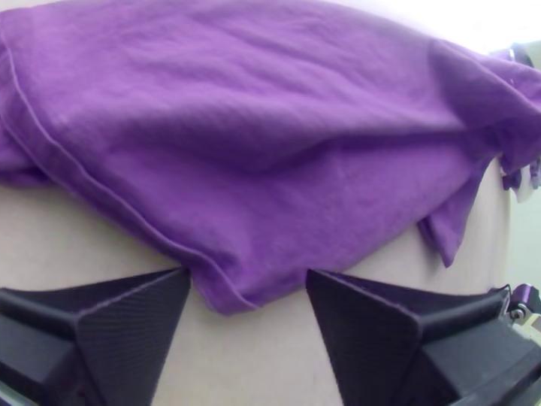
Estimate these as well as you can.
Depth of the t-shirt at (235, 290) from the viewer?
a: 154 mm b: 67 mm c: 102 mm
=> c
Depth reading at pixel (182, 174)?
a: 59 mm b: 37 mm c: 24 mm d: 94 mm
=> d
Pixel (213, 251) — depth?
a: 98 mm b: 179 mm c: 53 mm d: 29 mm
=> a
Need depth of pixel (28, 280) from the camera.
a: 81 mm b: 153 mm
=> a
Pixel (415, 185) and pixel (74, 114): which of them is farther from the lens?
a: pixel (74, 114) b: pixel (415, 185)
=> b
